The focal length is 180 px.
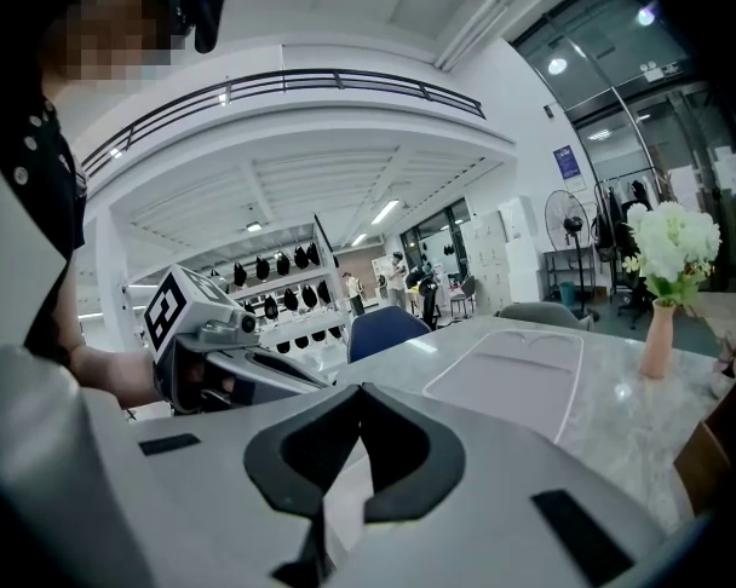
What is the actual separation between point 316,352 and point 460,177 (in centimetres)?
433.5

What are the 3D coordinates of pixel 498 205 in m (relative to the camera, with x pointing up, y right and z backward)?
(1.689, 2.479, -2.861)

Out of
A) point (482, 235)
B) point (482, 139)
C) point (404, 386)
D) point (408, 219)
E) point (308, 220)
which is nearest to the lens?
point (404, 386)

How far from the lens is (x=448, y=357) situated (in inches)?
19.71

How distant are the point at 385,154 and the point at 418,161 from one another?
0.717 meters

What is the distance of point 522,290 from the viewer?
8.187ft

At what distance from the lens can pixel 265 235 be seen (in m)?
1.362

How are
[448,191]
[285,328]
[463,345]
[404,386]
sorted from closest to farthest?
[404,386] → [463,345] → [285,328] → [448,191]

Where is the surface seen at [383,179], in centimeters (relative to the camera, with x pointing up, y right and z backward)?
(194.5, 26.3, -280.9)

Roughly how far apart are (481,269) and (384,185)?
2.417 metres

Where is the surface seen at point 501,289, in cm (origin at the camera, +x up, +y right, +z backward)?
(7.7, 242.4, -290.0)

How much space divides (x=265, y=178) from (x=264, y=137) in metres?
1.011

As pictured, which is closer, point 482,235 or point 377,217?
point 482,235

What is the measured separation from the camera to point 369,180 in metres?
2.935

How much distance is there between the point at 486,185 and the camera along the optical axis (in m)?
2.947

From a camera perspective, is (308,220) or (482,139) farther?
(482,139)

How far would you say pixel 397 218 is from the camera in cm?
454.1

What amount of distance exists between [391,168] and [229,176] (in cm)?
227.5

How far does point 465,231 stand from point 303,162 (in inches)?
124.43

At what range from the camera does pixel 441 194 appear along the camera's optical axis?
3988 millimetres

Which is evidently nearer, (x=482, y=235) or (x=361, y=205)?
(x=482, y=235)

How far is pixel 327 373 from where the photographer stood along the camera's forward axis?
1443mm

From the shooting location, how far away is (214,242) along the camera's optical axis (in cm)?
118.1
